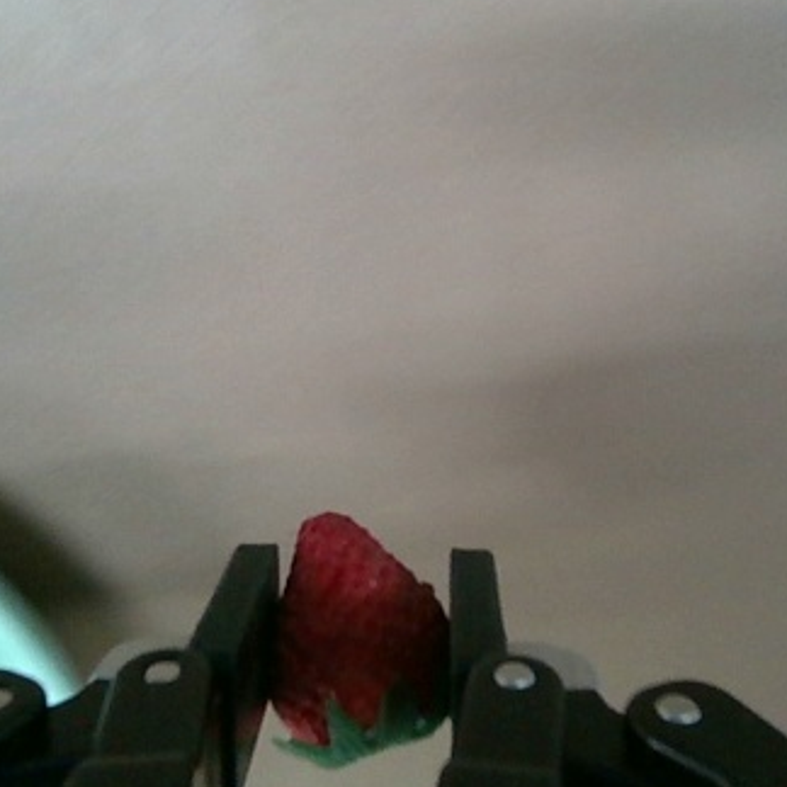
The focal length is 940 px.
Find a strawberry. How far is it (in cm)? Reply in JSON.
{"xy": [350, 644], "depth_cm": 13.6}
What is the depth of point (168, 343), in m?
0.24
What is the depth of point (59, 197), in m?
0.23
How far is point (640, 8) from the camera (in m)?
0.21
